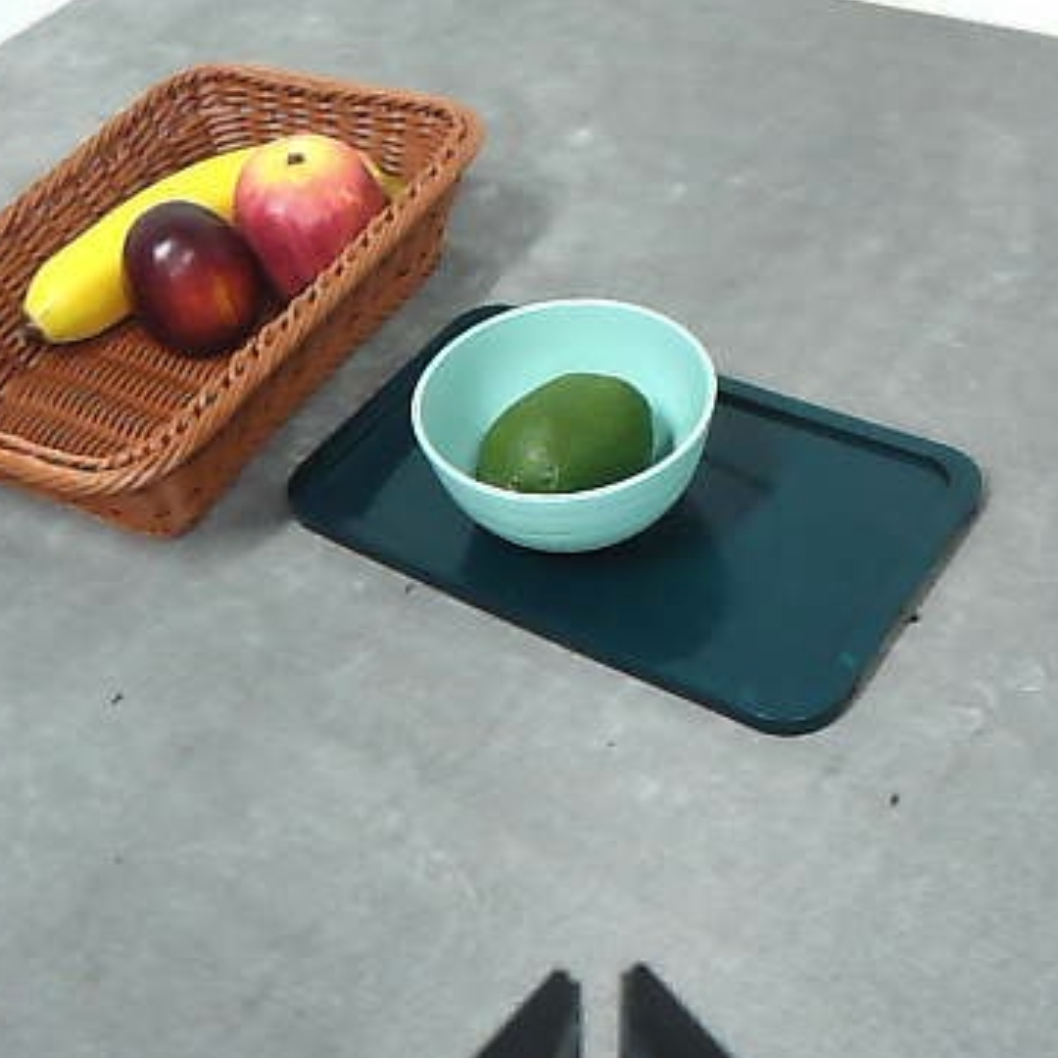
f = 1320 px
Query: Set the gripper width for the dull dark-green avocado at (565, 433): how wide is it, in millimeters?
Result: 67 mm
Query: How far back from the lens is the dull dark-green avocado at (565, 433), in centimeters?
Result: 51.6 cm
